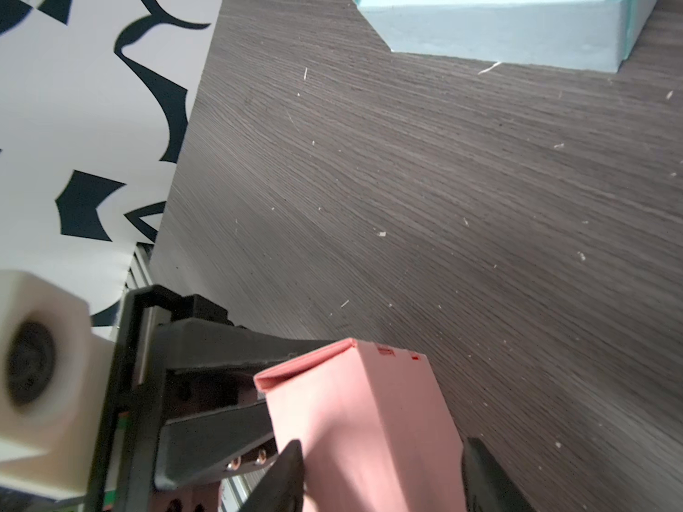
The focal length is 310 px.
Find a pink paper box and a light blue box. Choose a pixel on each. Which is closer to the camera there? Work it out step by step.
Pink paper box: pixel (355, 398), depth ≈ 9.5 cm
Light blue box: pixel (560, 33), depth ≈ 13.5 cm
Depths: 9.5 < 13.5
Closer: pink paper box
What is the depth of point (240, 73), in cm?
36.1
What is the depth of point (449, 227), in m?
0.187
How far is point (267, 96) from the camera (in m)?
0.323
